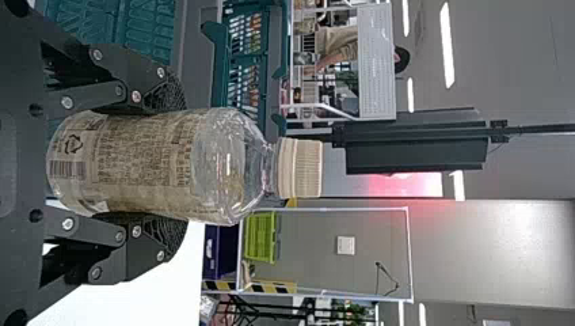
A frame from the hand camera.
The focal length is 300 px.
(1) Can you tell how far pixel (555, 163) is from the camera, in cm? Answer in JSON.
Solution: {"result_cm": 218.8}
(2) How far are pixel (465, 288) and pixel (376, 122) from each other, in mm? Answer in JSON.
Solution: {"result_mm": 1338}
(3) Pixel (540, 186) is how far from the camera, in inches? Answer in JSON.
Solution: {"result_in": 91.5}
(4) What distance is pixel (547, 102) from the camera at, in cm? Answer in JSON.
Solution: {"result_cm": 229.9}
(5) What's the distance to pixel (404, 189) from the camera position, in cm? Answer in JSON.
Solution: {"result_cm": 222.6}
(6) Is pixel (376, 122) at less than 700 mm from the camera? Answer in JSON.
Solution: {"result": false}
